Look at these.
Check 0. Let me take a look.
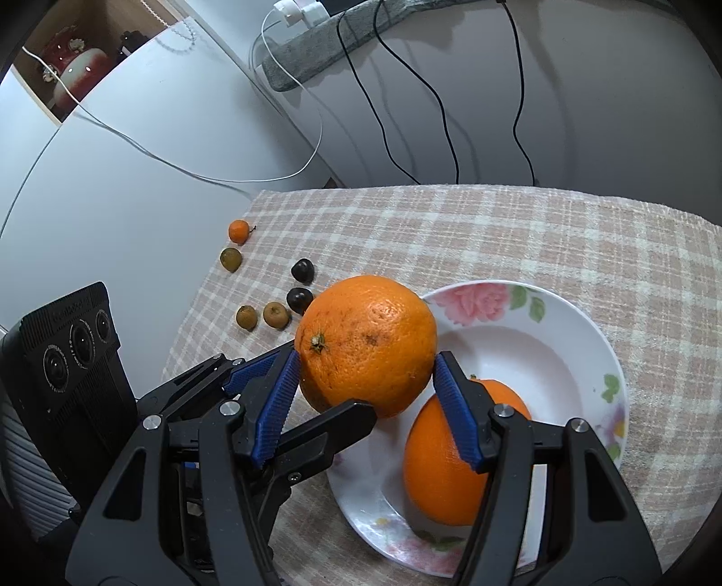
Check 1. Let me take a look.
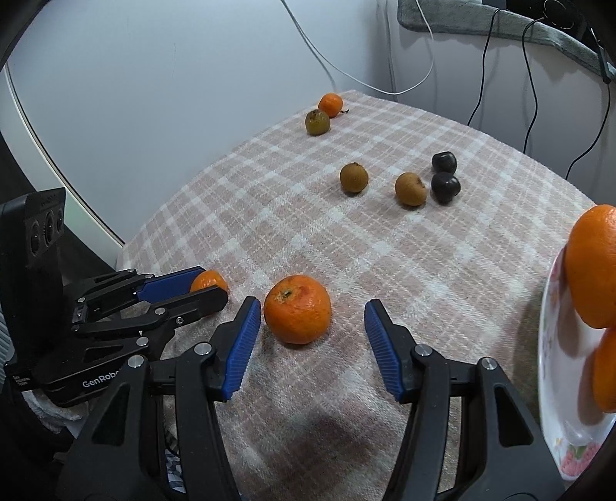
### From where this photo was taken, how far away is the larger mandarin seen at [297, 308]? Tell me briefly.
The larger mandarin seen at [297, 308] sits about 0.118 m away.

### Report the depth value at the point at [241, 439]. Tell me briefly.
Maybe 0.102 m.

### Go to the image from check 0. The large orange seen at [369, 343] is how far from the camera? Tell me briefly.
Roughly 0.106 m.

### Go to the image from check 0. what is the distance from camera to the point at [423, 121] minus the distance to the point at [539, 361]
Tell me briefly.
0.249 m farther.

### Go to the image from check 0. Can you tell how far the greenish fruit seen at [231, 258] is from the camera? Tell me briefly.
Depth: 0.376 m.

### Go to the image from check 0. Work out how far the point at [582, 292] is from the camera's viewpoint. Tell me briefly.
It's 0.150 m away.

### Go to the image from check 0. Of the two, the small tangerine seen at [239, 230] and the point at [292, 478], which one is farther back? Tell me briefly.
The small tangerine seen at [239, 230] is further away.

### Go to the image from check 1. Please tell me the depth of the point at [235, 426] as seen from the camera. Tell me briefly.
Estimated at 0.107 m.

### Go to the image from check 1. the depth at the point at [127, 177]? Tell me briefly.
I'd say 0.235 m.

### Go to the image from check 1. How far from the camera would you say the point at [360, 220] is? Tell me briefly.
The depth is 0.184 m.

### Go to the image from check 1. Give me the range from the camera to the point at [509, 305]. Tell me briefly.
Looks like 0.113 m.

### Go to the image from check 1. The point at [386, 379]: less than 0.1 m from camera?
Yep.

